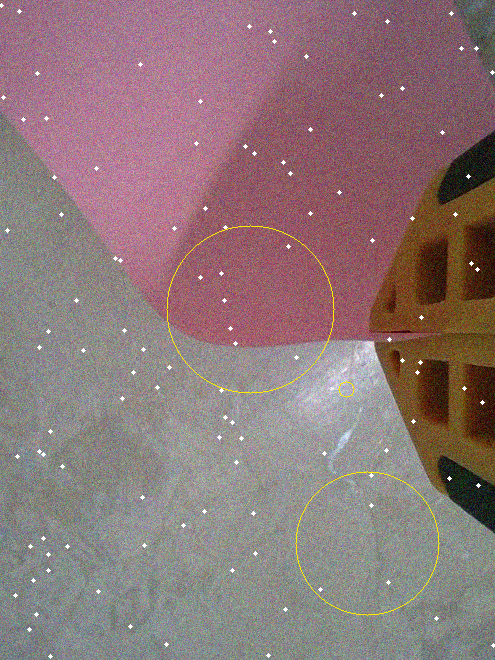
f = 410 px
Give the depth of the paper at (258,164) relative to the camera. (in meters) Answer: Around 0.114 meters
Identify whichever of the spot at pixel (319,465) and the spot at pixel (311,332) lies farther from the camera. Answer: The spot at pixel (319,465)
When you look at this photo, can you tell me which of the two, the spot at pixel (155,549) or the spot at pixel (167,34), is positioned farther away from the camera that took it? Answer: The spot at pixel (155,549)
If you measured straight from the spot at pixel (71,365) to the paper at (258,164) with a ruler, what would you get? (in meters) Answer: Around 0.097 meters
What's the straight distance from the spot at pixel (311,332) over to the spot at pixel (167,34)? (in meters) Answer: Around 0.093 meters
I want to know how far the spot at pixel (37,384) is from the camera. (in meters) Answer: Around 0.155 meters
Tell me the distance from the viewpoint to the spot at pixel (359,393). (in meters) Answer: Around 0.142 meters
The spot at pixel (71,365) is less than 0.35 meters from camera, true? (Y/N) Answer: Y
